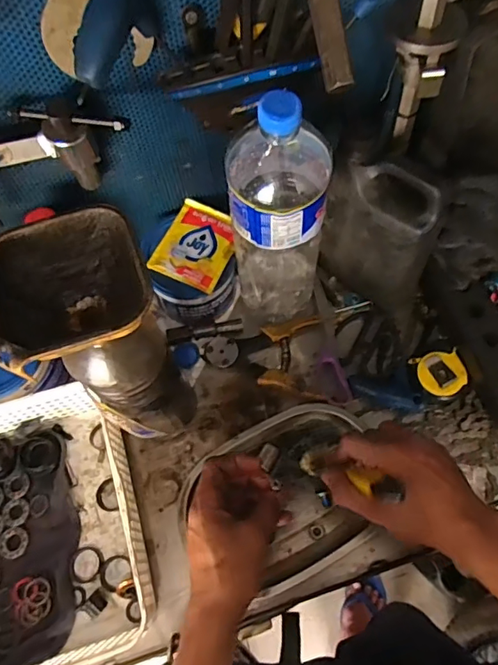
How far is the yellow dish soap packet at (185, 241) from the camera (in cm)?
55.5
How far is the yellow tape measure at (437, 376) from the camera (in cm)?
57.8
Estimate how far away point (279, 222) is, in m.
0.448
